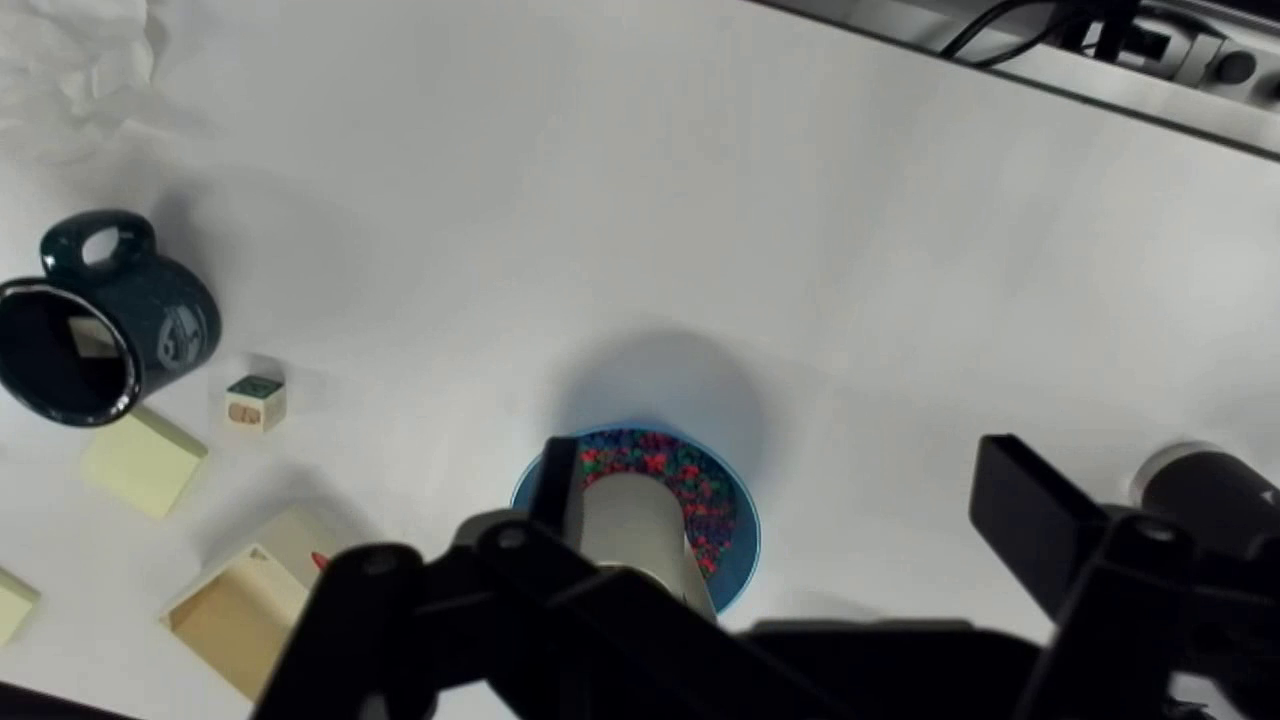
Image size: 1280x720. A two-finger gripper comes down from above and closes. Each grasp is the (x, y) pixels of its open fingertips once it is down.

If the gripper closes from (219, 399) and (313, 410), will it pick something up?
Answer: No

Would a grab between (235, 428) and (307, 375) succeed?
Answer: Yes

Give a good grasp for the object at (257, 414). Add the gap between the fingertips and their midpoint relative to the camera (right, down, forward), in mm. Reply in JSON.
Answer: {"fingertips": [[266, 436], [272, 362]], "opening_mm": 67, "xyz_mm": [-286, 27, 560]}

